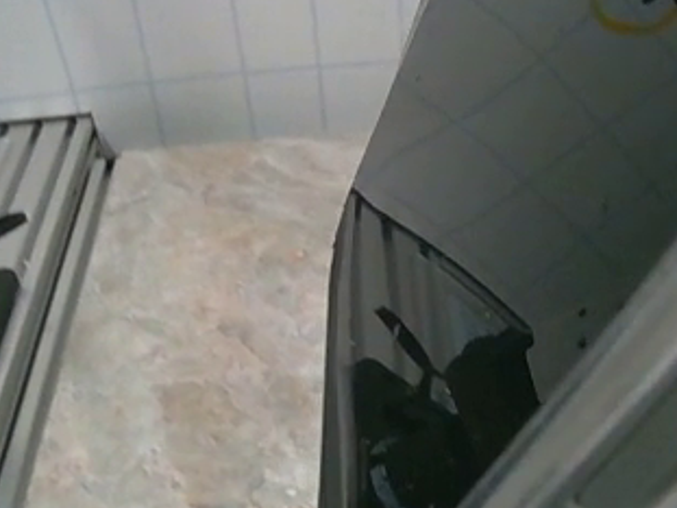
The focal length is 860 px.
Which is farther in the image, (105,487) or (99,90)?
(99,90)

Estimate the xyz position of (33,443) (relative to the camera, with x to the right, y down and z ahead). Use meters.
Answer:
(-0.168, 0.105, 0.472)

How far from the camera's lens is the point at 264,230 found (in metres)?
0.603

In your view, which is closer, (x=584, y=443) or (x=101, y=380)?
(x=584, y=443)

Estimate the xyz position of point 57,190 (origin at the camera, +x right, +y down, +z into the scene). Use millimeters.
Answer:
(-215, -48, 661)

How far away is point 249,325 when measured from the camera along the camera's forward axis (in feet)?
1.724

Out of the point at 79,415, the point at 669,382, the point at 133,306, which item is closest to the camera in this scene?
the point at 669,382

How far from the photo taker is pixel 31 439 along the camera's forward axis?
474mm

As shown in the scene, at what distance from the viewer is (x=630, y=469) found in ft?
0.153

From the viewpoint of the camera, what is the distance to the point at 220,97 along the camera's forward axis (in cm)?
74.5

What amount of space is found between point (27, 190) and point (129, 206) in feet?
0.296

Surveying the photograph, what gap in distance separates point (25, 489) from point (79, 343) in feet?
0.342

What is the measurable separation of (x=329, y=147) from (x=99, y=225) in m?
0.188

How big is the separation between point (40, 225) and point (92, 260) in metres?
0.067

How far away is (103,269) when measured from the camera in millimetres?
583

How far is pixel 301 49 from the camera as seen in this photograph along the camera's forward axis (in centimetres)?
72.2

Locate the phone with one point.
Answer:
(497, 262)

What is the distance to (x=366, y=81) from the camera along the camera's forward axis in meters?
0.743
